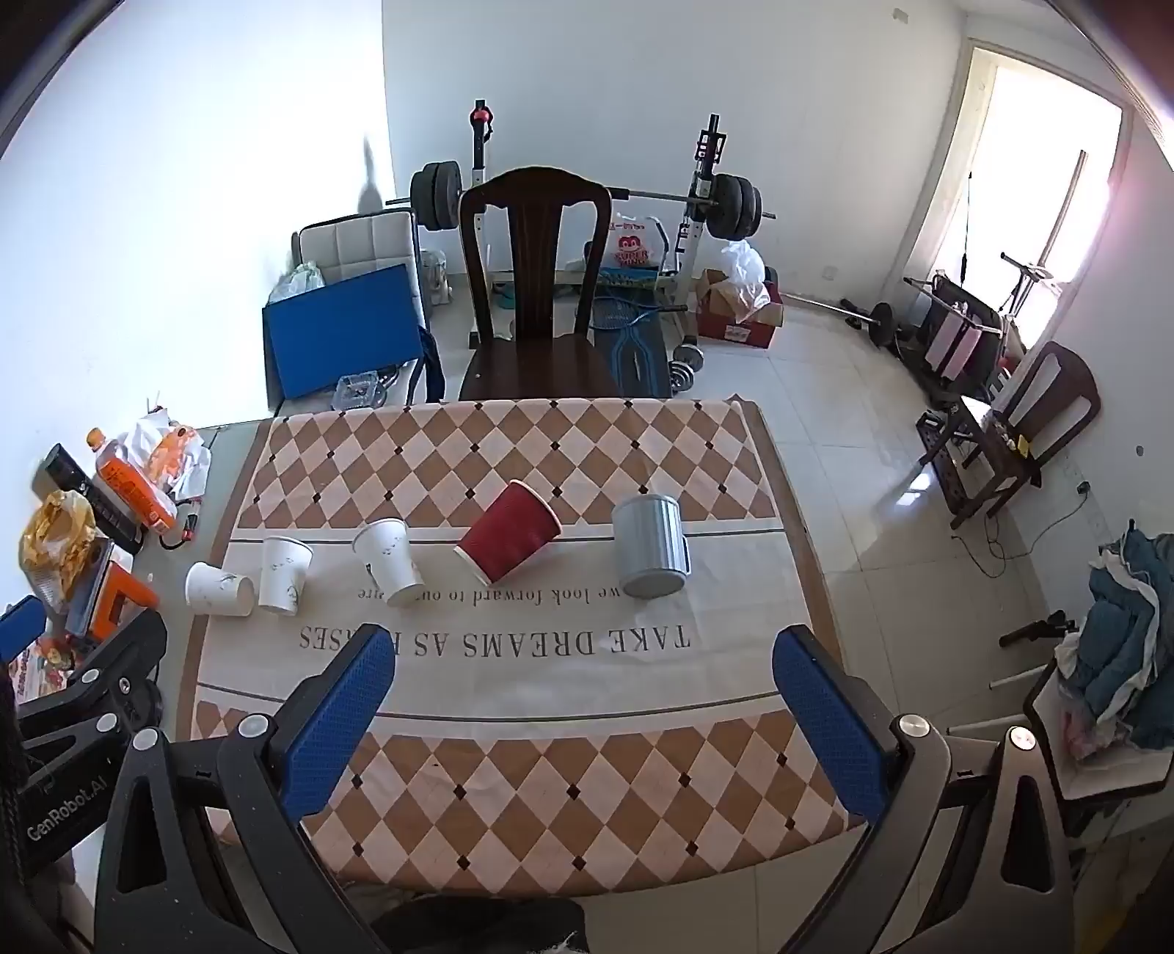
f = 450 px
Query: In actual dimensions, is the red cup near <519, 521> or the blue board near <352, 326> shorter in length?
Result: red cup
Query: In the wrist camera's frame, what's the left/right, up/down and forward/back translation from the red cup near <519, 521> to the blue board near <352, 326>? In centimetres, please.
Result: left 58.8, up 52.1, forward 59.4
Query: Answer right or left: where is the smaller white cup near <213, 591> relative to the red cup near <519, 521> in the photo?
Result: left
